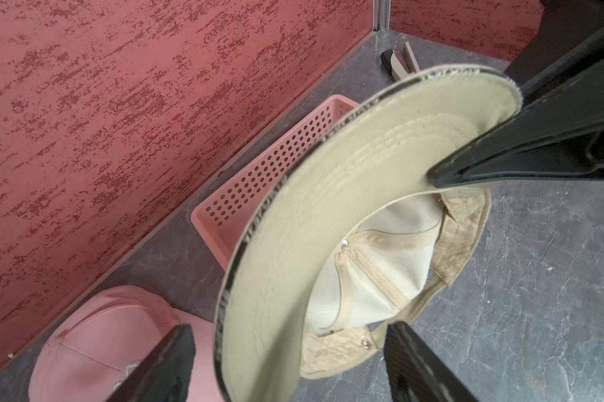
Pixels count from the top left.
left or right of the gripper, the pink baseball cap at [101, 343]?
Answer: I'm going with left.
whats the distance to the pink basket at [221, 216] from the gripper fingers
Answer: About 16.3 inches.
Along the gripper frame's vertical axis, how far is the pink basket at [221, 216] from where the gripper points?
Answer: It's 7.5 inches down in the gripper's frame.
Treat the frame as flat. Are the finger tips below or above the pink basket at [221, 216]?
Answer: In the frame, the finger tips are below the pink basket at [221, 216].
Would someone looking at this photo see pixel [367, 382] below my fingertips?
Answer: Yes.
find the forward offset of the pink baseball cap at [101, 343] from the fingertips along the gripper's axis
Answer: Approx. 6.4 inches.
